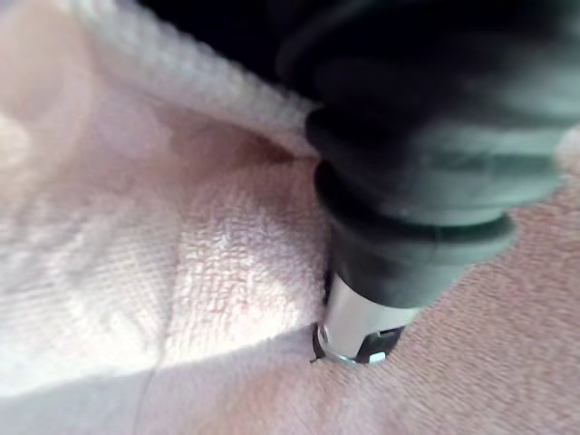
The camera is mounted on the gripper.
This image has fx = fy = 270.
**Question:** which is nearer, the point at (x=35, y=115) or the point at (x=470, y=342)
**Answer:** The point at (x=470, y=342).

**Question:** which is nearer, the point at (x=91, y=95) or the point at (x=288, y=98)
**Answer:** The point at (x=288, y=98).

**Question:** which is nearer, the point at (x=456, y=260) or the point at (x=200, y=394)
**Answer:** The point at (x=456, y=260).

